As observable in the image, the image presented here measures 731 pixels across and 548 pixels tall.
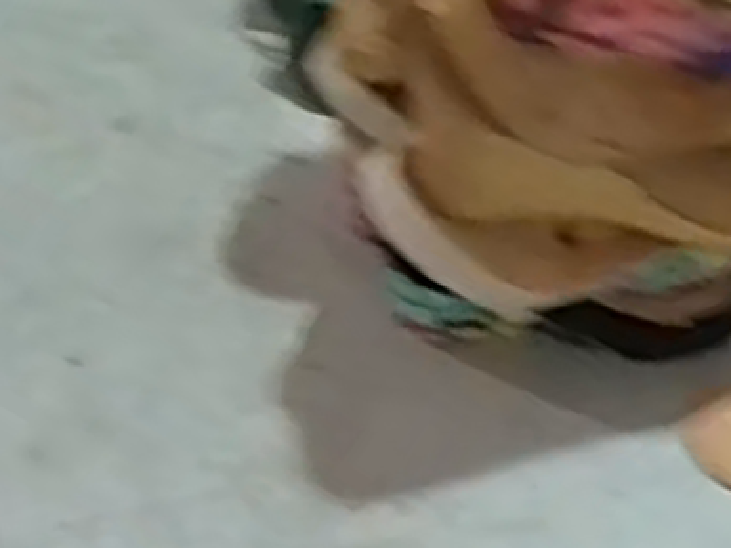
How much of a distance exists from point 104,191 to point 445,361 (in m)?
0.208

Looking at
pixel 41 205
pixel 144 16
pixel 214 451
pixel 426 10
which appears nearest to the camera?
pixel 426 10

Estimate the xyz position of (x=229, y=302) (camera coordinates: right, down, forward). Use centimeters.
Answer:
(-7.0, 1.5, 77.0)

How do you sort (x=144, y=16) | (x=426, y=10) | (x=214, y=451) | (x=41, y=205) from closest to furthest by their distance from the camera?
(x=426, y=10) < (x=214, y=451) < (x=41, y=205) < (x=144, y=16)

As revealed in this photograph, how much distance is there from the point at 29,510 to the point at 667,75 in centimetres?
34.9

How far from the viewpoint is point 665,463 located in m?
0.727

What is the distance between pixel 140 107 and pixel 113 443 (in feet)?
0.710

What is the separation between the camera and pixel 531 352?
75.5 centimetres

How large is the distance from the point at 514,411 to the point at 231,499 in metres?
0.148

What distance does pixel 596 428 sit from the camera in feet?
2.415

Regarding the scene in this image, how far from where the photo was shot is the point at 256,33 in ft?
2.847

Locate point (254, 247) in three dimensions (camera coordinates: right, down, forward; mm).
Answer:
(-59, -14, 790)

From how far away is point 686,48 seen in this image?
0.567m

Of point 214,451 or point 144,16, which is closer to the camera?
point 214,451

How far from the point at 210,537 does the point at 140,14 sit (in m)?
0.337

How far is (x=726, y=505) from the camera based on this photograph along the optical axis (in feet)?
2.343

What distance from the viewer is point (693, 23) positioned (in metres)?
0.548

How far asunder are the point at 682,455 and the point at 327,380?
0.181 m

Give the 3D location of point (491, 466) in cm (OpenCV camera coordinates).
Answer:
(6.2, 9.5, 72.9)

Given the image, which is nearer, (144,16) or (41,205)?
(41,205)

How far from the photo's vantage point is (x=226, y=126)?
2.763 feet

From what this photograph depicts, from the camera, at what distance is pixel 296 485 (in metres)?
0.709

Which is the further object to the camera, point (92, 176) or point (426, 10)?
point (92, 176)
